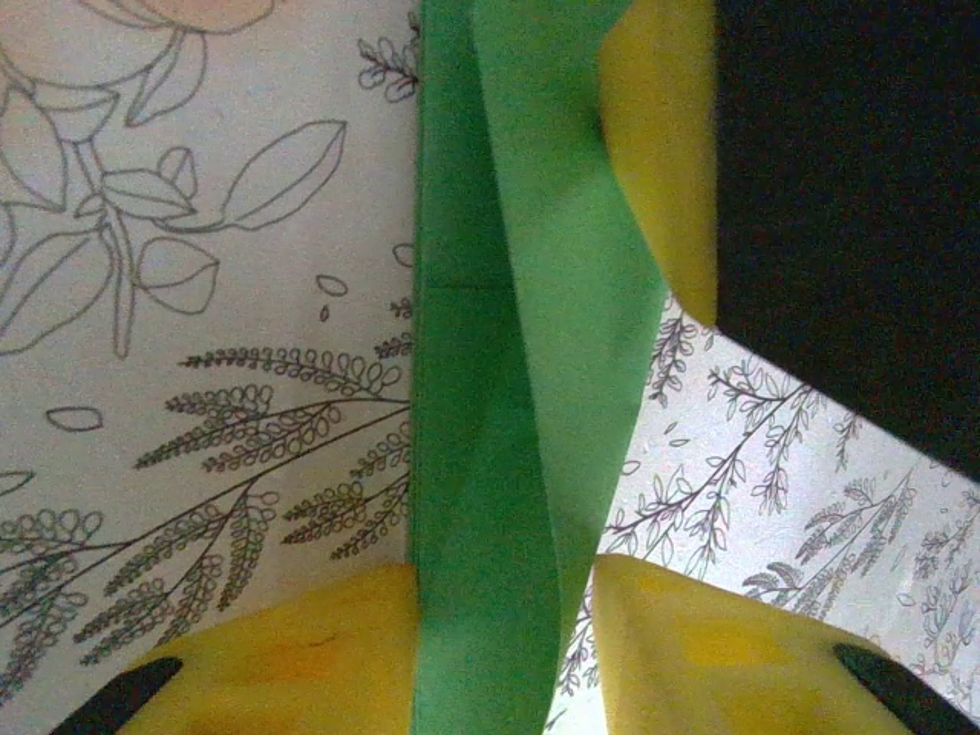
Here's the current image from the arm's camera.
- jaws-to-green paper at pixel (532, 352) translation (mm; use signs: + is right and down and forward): 4, -35, 13
